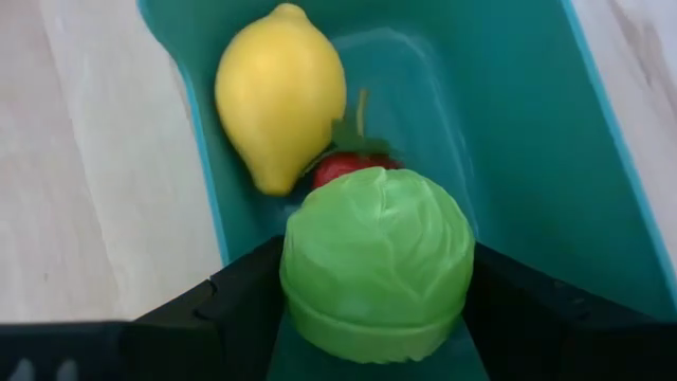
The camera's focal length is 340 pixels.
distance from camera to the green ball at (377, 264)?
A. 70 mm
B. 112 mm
A
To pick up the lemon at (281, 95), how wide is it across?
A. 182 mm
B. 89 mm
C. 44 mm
C
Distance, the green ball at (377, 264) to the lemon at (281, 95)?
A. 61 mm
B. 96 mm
A
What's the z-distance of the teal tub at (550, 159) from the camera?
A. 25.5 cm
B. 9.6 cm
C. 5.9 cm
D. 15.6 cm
B
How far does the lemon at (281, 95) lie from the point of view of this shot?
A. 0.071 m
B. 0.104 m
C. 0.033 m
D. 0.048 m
B
